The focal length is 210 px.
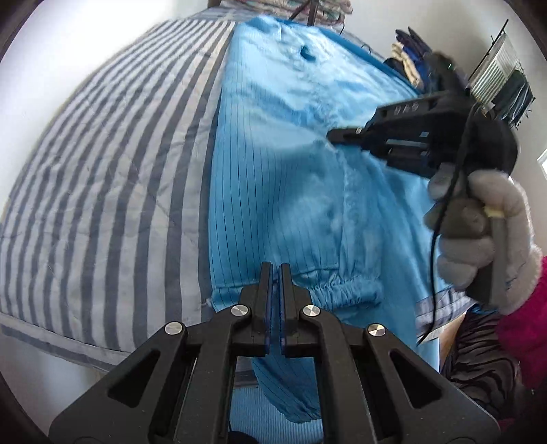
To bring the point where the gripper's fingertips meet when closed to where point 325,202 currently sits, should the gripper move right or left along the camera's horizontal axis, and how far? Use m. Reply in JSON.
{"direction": "right", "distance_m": 0.038}

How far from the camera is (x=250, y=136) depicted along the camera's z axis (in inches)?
6.06

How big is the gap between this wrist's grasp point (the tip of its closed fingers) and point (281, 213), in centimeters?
3.8

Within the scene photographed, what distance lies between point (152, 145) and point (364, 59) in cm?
58.2

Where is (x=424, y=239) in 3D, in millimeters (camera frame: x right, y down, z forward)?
(146, 22, 166)

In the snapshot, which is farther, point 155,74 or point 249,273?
point 155,74

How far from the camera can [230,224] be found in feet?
0.407

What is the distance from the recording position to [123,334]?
0.086 metres

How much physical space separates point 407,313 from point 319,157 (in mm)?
152

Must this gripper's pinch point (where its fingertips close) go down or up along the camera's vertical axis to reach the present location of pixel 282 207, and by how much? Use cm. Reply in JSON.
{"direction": "up", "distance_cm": 4.1}

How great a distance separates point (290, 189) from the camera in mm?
149

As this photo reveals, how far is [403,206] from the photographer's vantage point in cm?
18.0

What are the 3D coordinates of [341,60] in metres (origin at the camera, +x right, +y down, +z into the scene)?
(0.153, -0.357, 0.366)

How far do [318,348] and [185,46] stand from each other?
43.7 cm

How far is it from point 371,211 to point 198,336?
16.0cm

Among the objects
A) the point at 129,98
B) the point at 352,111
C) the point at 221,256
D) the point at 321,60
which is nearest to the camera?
the point at 221,256

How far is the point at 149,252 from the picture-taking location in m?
0.114

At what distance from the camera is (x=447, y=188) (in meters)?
0.098

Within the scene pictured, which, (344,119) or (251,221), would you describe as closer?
(251,221)

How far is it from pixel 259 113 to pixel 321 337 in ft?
0.590

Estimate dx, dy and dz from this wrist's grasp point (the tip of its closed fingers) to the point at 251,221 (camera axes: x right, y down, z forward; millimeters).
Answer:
(-14, -32, -2)

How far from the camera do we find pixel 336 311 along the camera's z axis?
0.405 ft

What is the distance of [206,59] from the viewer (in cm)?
23.6

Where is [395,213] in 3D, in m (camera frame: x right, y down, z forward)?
(0.114, -0.003, 0.174)

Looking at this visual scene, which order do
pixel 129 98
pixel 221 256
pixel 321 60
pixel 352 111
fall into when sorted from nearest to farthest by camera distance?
pixel 221 256, pixel 129 98, pixel 352 111, pixel 321 60

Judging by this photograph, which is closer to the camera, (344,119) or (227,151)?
(227,151)

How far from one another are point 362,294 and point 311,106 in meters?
0.202
